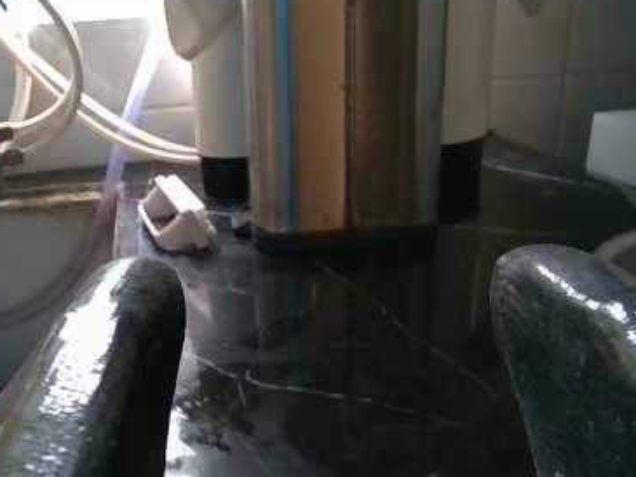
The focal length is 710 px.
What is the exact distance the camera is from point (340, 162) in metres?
0.36

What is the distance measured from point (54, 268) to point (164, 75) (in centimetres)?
17.7

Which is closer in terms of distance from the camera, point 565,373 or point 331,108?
point 565,373

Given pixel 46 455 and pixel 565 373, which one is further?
pixel 565 373

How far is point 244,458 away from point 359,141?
0.629 ft

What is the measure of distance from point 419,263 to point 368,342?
8.5cm

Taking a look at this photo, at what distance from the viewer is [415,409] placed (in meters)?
0.23

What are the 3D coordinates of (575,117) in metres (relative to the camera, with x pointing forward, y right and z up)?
(0.635, 0.219, 0.103)

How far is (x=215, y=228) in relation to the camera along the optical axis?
40.6cm

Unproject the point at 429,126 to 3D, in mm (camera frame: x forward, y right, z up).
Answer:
(365, 55, 57)

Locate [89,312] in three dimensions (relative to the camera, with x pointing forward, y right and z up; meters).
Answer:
(0.073, -0.025, -0.008)

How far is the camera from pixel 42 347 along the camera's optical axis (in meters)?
0.07

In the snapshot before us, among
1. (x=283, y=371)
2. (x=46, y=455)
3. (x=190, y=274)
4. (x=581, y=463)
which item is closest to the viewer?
(x=46, y=455)

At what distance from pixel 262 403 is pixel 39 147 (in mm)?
232

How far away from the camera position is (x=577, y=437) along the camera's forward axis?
0.08 m

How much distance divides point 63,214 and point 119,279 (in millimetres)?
474

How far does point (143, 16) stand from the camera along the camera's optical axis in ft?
1.75

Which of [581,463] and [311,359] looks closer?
[581,463]

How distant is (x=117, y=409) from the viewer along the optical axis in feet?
0.20

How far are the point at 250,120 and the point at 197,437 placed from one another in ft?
0.66

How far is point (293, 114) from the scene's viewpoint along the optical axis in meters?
0.35

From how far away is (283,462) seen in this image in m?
0.21

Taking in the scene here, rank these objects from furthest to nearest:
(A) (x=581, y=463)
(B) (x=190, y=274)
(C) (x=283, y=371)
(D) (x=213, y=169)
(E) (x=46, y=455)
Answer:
(D) (x=213, y=169) > (B) (x=190, y=274) > (C) (x=283, y=371) > (A) (x=581, y=463) > (E) (x=46, y=455)
